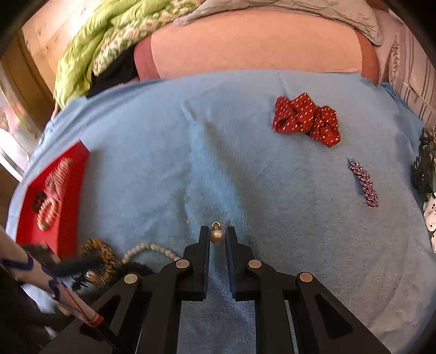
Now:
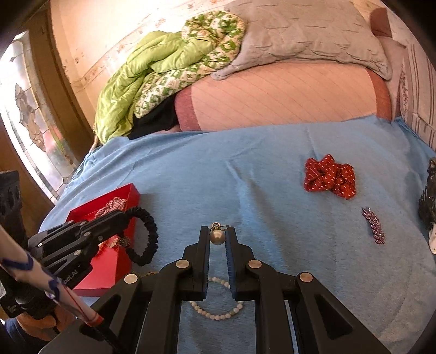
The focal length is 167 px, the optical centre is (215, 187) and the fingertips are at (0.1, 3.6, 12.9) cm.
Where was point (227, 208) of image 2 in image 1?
[177, 153]
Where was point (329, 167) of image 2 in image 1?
[305, 106]
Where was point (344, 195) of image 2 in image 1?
[324, 140]
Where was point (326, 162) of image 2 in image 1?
[301, 101]
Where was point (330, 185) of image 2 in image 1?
[307, 126]
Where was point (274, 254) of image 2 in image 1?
[232, 211]
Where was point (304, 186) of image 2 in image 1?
[273, 127]
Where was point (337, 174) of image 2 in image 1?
[315, 114]
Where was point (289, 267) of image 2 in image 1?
[251, 229]
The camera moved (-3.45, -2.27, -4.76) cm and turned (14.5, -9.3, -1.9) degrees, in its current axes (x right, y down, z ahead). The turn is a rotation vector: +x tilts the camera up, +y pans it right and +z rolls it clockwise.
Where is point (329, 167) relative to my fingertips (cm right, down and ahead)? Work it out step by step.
Match in image 1: (305, 106)
Lens distortion: too large to triangulate
Estimated depth ≈ 21.6 cm
Right of the camera ≈ 17.8 cm
Down from the camera ≈ -3.2 cm
Offset = (right, down, depth) − fingertips = (17.8, -3.2, 21.6) − (0.1, 3.6, 12.9) = (17.7, -6.8, 8.7) cm
Would closing now pinch that exact spot? no
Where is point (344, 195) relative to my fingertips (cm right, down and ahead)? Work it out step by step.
Match in image 1: (324, 140)
Lens distortion: too large to triangulate
Estimated depth ≈ 19.2 cm
Right of the camera ≈ 18.9 cm
Down from the camera ≈ 1.1 cm
Offset = (right, down, depth) − fingertips = (18.9, 1.1, 19.2) − (0.1, 3.6, 12.9) = (18.8, -2.5, 6.3) cm
Would closing now pinch that exact spot? no
